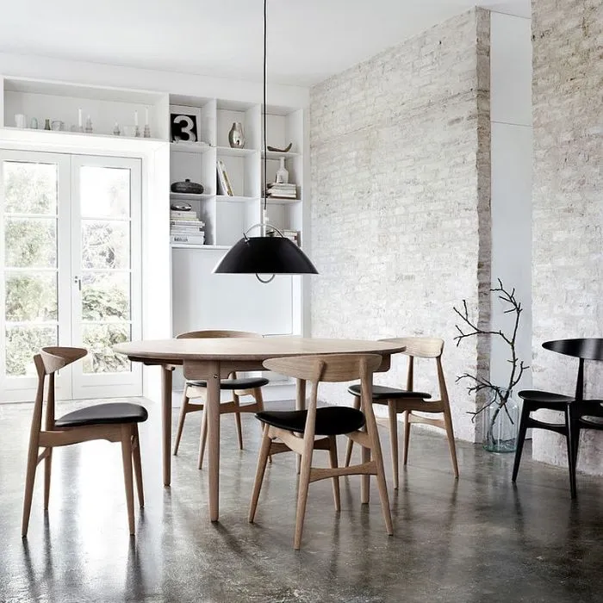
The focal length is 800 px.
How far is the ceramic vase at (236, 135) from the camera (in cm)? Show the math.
Edge pixels: (236, 122), (236, 148)
Physical size: about 25.2 cm
Size in pixels = 148 - 122 = 26 px
Depth = focal length * physical size / size in pixels = 800 * 25.2 / 26 = 775.4 cm
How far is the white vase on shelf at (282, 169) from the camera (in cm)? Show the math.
Edge pixels: (283, 156), (282, 184)
Physical size: about 27.2 cm
Size in pixels = sqrt((283 - 282)^2 + (184 - 156)^2) = 28 px
Depth = focal length * physical size / size in pixels = 800 * 27.2 / 28 = 777.1 cm
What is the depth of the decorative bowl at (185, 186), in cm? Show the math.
Edge pixels: (170, 185), (203, 187)
Physical size: about 30.7 cm
Size in pixels = sqrt((203 - 170)^2 + (187 - 185)^2) = 33 px
Depth = focal length * physical size / size in pixels = 800 * 30.7 / 33 = 744.2 cm
